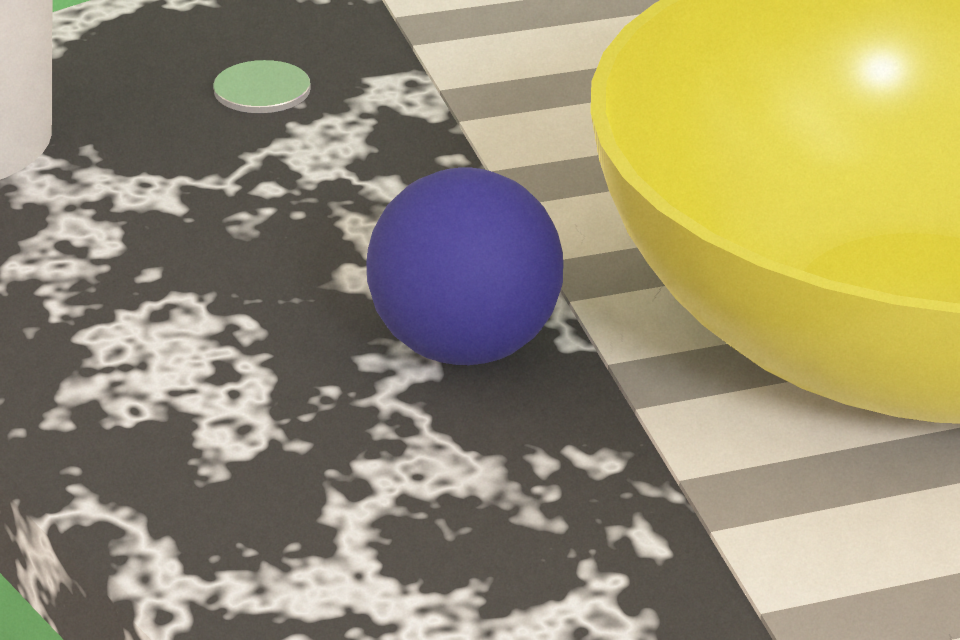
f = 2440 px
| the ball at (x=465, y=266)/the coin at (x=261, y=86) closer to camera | The ball |
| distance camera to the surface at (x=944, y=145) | 54 cm |
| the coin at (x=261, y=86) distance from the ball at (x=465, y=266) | 14 cm |
